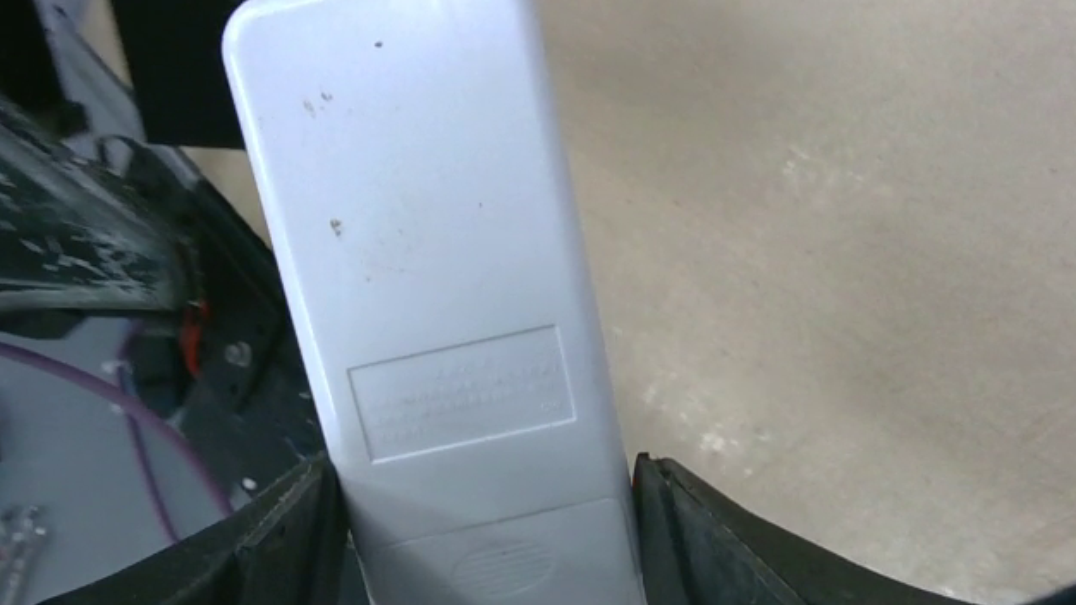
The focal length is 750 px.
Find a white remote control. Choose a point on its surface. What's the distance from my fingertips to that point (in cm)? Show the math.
Where the fingertips would meet: pixel (495, 456), depth ~ 14.8 cm
White remote control: pixel (382, 55), depth ~ 12.3 cm
Forward = object depth - fingertip depth = 12.3 - 14.8 = -2.5 cm
Right of the fingertips ~ -1.8 cm
Down from the fingertips ~ -7.0 cm
Straight-line distance = sqrt(forward**2 + right**2 + down**2) = sqrt((-2.5)**2 + (-1.8)**2 + (-7.0)**2) = 7.6 cm
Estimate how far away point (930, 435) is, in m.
0.215
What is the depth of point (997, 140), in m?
0.205
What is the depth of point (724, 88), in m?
0.255
